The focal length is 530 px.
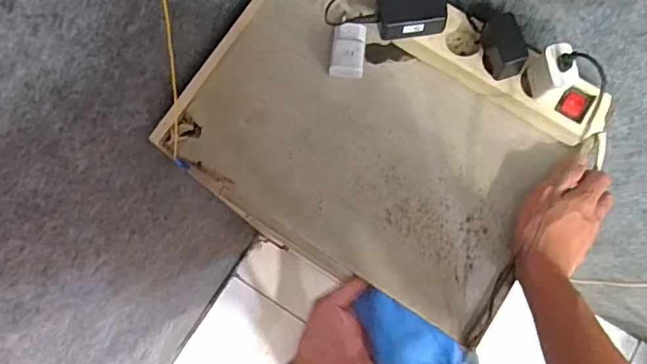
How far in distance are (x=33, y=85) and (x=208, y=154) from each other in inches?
8.15

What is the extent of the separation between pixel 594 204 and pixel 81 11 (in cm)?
49.1

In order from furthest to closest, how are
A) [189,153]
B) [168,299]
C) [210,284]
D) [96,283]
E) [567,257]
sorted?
[210,284], [168,299], [96,283], [189,153], [567,257]

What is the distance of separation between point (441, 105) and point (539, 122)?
4.02 inches

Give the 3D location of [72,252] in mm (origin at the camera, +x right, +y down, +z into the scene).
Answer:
(-276, 78, 579)

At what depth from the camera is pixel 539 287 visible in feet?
1.550

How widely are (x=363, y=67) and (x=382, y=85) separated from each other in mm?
28

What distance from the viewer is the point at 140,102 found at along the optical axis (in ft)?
1.766

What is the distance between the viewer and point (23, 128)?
408 millimetres

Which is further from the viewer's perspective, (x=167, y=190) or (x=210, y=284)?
(x=210, y=284)

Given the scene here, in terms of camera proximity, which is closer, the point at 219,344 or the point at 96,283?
the point at 96,283

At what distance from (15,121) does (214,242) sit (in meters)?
0.705

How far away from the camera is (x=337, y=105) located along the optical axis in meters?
0.570

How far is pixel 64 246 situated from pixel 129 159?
113 mm

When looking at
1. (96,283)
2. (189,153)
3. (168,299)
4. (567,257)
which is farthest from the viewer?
(168,299)

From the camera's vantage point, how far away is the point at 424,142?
56.0cm

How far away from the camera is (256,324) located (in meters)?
1.385

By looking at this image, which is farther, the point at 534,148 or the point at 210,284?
the point at 210,284

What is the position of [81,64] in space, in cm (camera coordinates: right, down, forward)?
(-19.5, -9.4, 42.3)

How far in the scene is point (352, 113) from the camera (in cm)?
56.8

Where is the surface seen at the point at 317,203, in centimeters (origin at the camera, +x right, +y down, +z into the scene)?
(-0.7, 2.2, 55.3)

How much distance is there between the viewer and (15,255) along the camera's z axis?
0.489 meters

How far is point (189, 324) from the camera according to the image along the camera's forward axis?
1286mm
